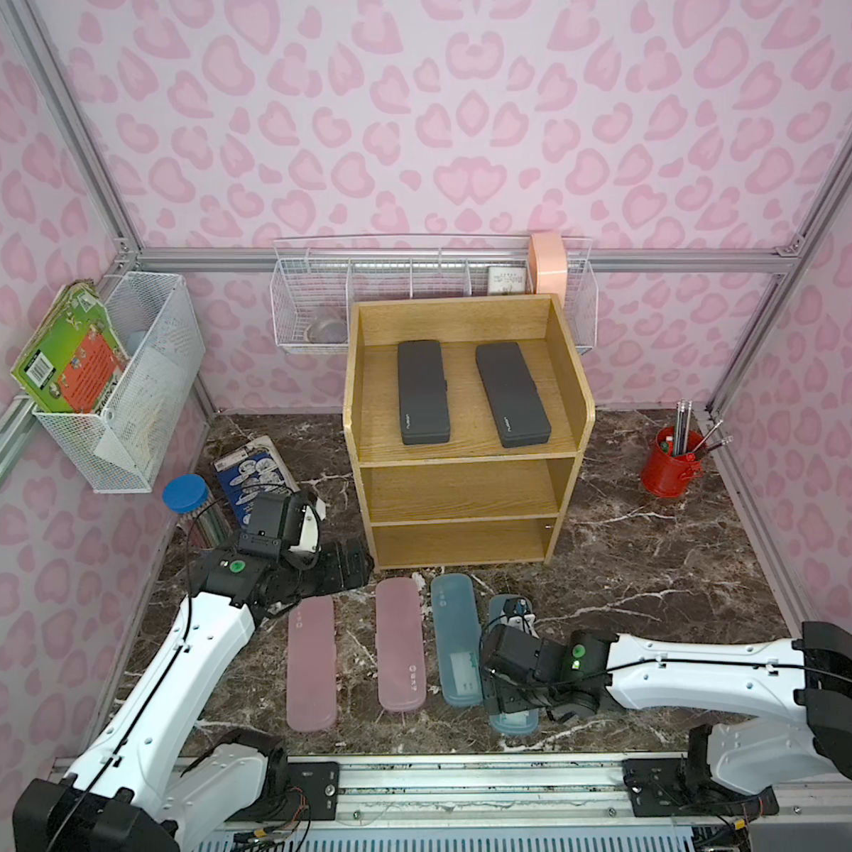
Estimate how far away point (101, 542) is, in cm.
89.9
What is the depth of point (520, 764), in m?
0.78
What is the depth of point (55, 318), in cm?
69.1
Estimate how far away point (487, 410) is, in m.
0.79
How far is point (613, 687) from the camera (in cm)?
54.6
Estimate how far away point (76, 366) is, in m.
0.74
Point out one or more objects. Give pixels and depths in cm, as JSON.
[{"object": "red pen holder cup", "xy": [672, 463], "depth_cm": 102.7}, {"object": "green red book", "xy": [72, 358], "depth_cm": 73.3}, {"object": "blue-lid pencil tube", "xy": [202, 523], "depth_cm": 87.5}, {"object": "white mesh side basket", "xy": [121, 446], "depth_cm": 73.6}]
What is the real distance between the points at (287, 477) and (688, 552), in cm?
79.1
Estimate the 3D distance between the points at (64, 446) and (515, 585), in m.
0.74
